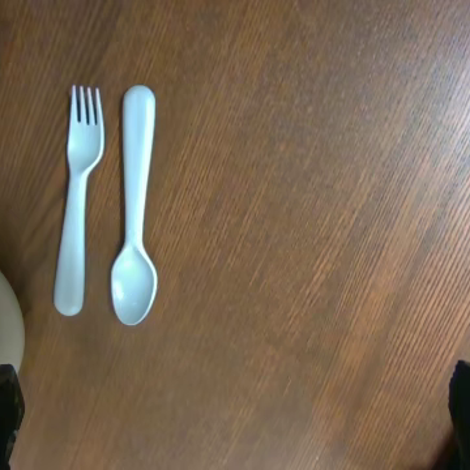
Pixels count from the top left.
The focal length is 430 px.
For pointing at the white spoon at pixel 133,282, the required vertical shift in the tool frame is down.
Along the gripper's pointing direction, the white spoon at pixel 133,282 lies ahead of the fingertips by 18.3 centimetres.
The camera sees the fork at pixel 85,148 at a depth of 28.8 centimetres.
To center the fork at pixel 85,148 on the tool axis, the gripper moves 9.6 centimetres to the left and 0.4 centimetres up.
